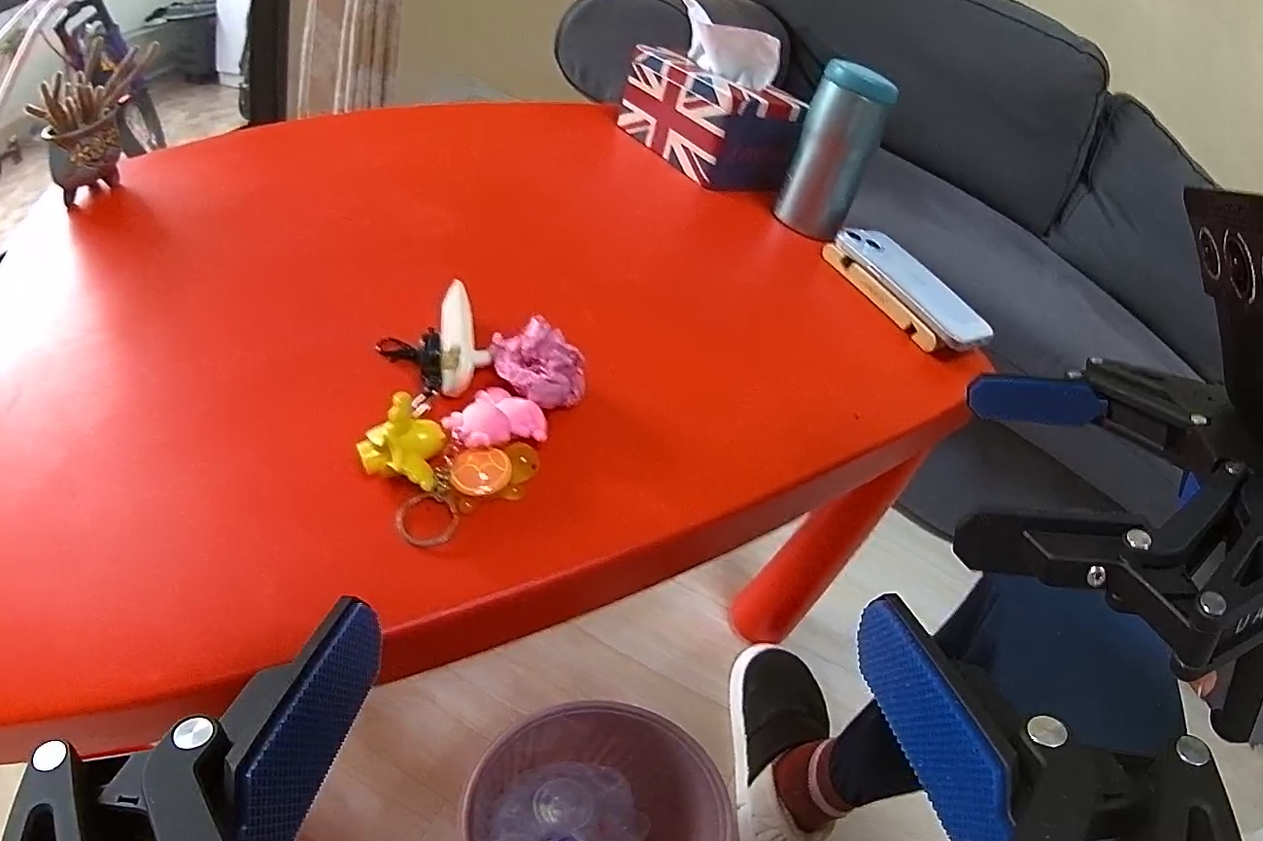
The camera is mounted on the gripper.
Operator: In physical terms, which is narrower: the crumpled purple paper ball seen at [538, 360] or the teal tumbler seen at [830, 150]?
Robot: crumpled purple paper ball
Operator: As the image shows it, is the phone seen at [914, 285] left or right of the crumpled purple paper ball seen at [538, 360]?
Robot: right
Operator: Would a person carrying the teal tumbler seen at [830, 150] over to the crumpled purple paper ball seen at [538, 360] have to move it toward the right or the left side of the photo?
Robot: left
